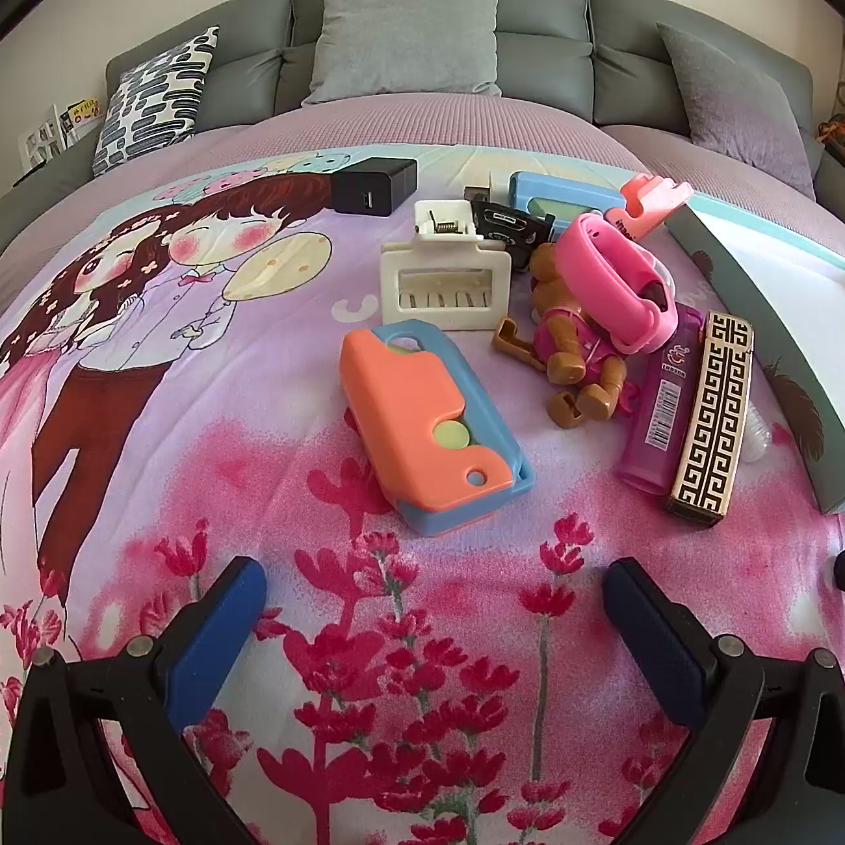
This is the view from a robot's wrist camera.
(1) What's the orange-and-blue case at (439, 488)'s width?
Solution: 40 millimetres
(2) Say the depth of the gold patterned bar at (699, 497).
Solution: 102 millimetres
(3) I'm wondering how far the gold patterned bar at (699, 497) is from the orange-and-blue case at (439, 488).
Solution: 81 millimetres
